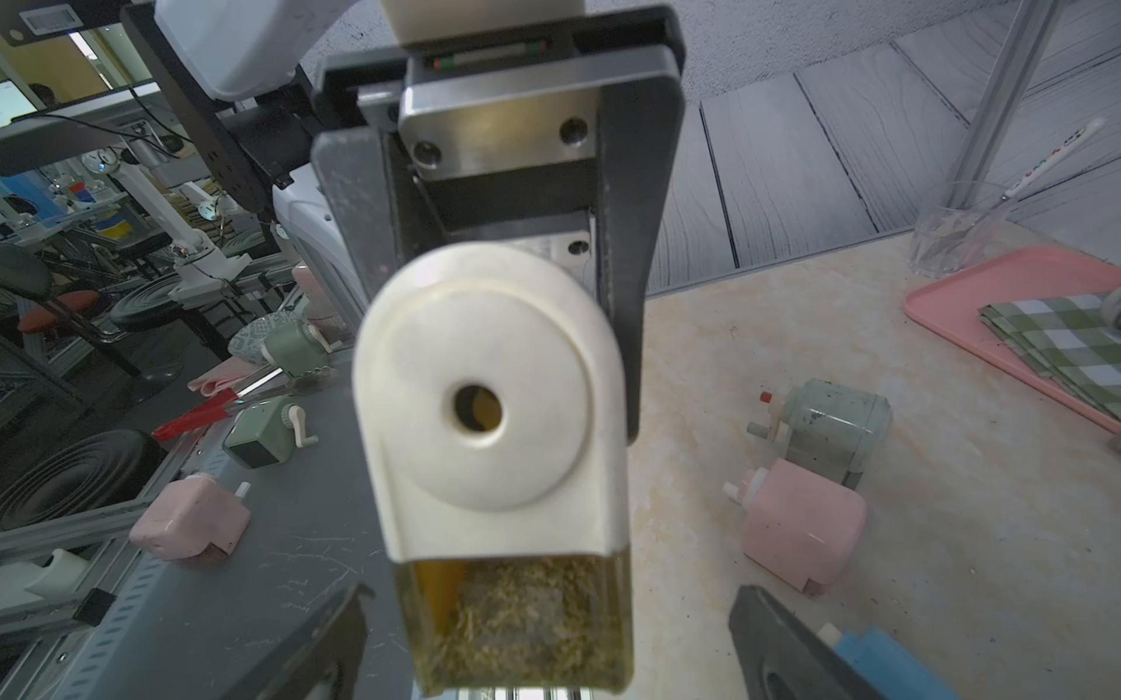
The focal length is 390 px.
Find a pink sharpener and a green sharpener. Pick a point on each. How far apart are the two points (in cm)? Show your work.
Pink sharpener: pixel (803, 523), depth ≈ 26.9 cm
Green sharpener: pixel (266, 436), depth ≈ 50.0 cm
Difference across the image ≈ 53.8 cm
Depth difference = 50.0 - 26.9 = 23.1 cm
Total distance = √(difference across the image² + depth difference²) = √(53.8² + 23.1²) = 58.5 cm
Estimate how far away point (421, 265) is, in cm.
6.4
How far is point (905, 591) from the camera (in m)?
0.291
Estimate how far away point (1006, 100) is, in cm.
53.2
